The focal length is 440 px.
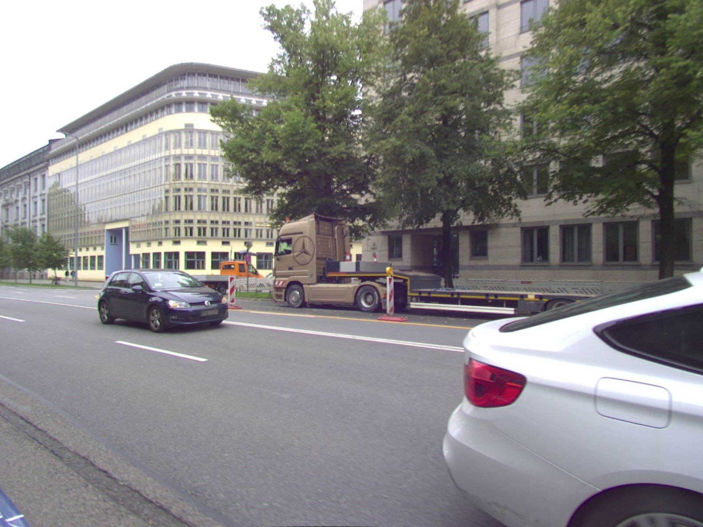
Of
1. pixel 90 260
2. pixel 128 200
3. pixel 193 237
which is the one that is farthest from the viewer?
pixel 90 260

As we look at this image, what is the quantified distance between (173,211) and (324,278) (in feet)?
113

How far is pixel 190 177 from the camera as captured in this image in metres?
47.2

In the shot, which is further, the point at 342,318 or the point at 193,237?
the point at 193,237

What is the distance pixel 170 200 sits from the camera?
4716 centimetres

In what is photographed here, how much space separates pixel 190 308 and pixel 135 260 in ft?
181

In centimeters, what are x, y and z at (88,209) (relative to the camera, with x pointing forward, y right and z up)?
(6002, -3737, 743)

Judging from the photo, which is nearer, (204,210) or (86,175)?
(204,210)

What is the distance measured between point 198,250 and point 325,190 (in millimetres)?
30041

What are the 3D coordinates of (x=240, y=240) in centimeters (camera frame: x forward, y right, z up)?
(4863, -1249, 245)

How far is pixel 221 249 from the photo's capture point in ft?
156

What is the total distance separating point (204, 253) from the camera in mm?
46938

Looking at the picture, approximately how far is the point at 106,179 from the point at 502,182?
5379cm

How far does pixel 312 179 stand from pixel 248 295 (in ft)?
31.8

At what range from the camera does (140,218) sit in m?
50.8

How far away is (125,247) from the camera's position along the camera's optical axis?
58.5m

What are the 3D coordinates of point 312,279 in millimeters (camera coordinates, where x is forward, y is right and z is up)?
(17516, -1583, -619)

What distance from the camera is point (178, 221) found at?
46805 mm

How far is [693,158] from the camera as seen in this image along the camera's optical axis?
20.4 metres

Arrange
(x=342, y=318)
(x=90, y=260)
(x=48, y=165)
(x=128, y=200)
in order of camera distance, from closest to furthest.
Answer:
(x=342, y=318) < (x=128, y=200) < (x=90, y=260) < (x=48, y=165)

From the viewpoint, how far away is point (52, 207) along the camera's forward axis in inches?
2707

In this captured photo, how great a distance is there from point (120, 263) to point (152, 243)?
12.5 m

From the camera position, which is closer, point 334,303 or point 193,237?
point 334,303
